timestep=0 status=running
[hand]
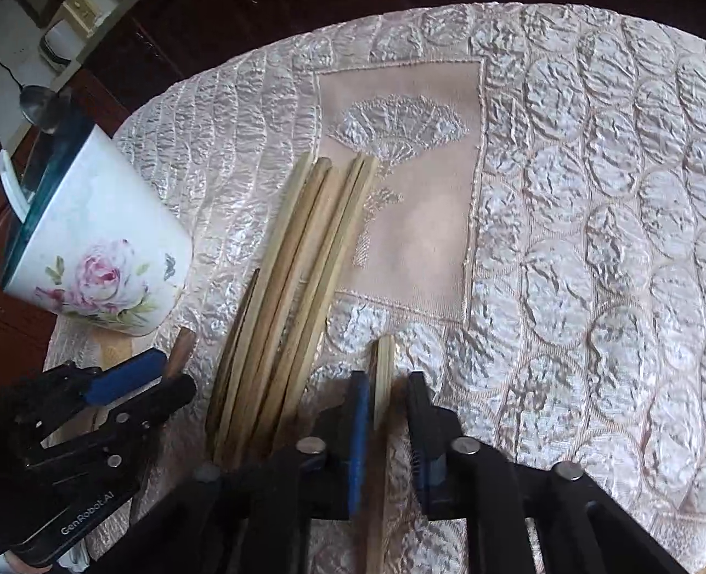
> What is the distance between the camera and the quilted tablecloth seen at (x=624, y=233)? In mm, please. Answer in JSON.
{"result_mm": 105}
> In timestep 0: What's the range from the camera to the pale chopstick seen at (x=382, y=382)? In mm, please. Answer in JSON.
{"result_mm": 126}
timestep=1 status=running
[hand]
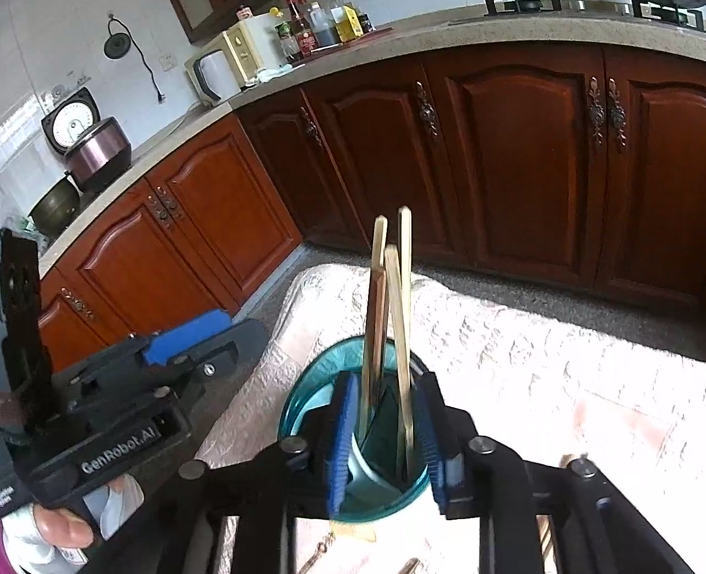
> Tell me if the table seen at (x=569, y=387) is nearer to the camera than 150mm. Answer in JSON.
{"result": false}
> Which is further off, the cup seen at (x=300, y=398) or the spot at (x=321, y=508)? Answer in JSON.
{"result": "cup seen at (x=300, y=398)"}
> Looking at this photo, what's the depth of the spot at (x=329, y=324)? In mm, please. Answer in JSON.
{"result_mm": 407}
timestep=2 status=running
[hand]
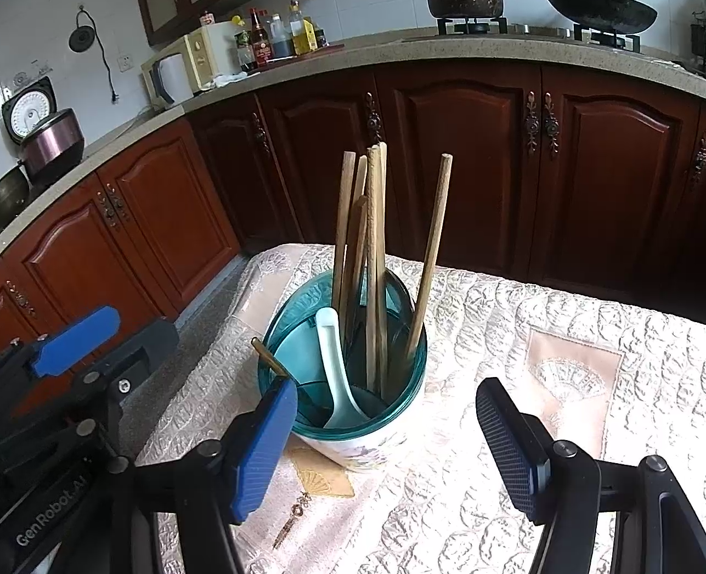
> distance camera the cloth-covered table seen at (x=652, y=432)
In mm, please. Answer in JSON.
{"result_mm": 200}
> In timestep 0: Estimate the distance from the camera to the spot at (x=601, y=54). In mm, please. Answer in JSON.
{"result_mm": 100}
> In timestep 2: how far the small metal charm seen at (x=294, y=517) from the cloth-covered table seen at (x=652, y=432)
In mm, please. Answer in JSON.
{"result_mm": 347}
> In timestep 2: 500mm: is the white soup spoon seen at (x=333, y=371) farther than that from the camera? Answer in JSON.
{"result": false}
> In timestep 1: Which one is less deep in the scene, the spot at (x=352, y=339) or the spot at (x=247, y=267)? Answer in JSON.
{"result": "spot at (x=352, y=339)"}
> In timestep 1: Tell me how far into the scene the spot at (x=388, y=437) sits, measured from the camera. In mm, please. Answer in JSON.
{"result_mm": 221}
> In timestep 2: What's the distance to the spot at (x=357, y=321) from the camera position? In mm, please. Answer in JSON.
{"result_mm": 263}
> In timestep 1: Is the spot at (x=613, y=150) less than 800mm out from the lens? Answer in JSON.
{"result": true}
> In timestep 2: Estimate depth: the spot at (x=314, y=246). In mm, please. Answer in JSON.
{"result_mm": 452}
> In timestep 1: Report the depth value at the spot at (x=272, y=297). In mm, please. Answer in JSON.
{"result_mm": 1466}
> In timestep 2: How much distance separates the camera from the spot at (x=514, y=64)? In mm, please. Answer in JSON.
{"result_mm": 553}
